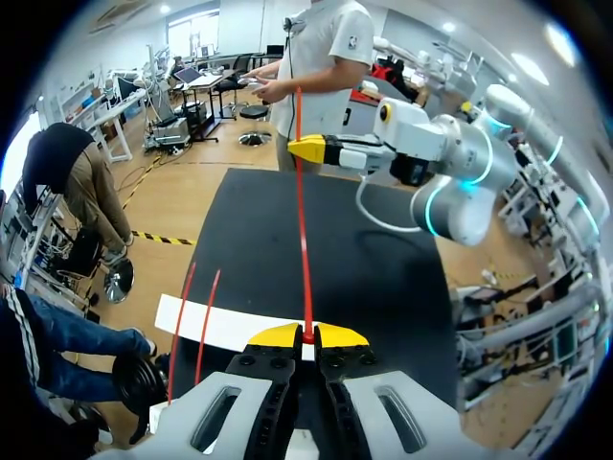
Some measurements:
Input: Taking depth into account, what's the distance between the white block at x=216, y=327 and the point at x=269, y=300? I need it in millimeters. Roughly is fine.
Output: 154 mm
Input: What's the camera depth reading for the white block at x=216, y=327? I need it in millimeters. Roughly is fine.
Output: 265 mm
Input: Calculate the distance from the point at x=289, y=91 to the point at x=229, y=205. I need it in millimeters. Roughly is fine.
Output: 408 mm
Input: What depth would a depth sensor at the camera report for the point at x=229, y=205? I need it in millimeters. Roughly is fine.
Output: 531 mm
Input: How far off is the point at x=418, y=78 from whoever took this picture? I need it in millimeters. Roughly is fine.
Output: 2670 mm
